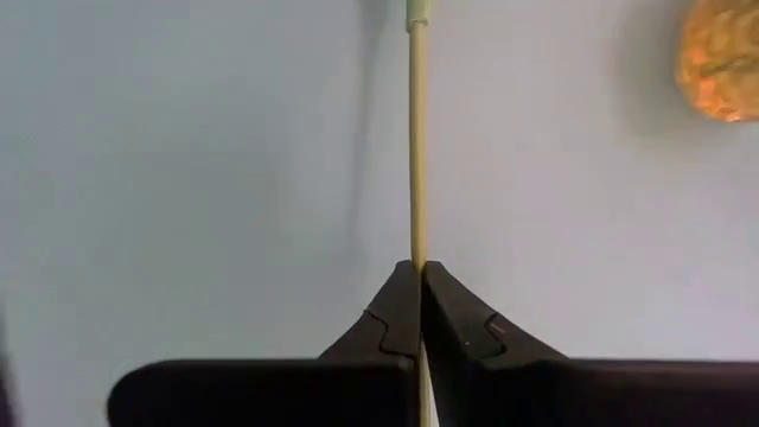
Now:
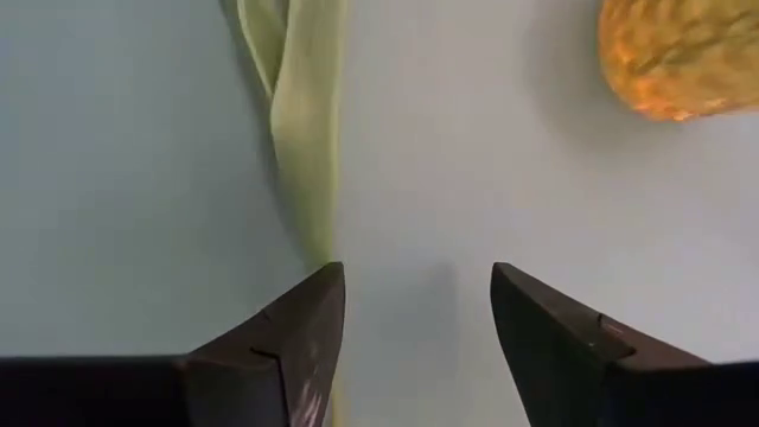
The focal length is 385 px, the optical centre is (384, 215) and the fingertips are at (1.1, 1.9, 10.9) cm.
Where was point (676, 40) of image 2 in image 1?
[745, 53]
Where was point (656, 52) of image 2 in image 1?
[726, 60]
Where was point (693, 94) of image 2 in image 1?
[749, 100]
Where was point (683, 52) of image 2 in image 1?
[750, 64]
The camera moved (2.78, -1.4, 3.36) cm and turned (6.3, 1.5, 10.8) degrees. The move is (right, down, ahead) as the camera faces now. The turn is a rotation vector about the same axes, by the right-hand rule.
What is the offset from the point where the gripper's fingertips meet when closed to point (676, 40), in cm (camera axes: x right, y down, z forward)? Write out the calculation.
Same point in image 1: (745, 53)
Lens distortion: small
With the camera's turn undone = (745, 53) rotated by (-6.3, -1.5, -10.8) degrees = (680, 45)
Disparity in y = 45 - 40 = 5 px, too small to triangulate
Estimated depth ≈ 11.7 cm
Right of the camera ≈ 9.0 cm
Down from the camera ≈ -5.4 cm
Offset = (right, down, depth) - fingertips = (9.0, -5.4, 11.7) - (1.1, 1.9, 10.9) = (7.9, -7.3, 0.8) cm
Between the fingers? no
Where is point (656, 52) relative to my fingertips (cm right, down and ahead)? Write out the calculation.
Same point in image 1: (726, 60)
Lens distortion: small
With the camera's turn undone = (726, 60) rotated by (-6.3, -1.5, -10.8) degrees = (665, 54)
Disparity in x = 665 - 656 = 9 px, too small to triangulate
Estimated depth ≈ 12.4 cm
Right of the camera = (x - centre x) × depth / focal length = (656 - 384) × 12.4 / 385 = 8.8 cm
Down from the camera = (y - centre y) × depth / focal length = (52 - 215) × 12.4 / 385 = -5.2 cm
Offset = (right, down, depth) - fingertips = (8.8, -5.2, 12.4) - (1.1, 1.9, 10.9) = (7.7, -7.1, 1.5) cm
Between the fingers? no
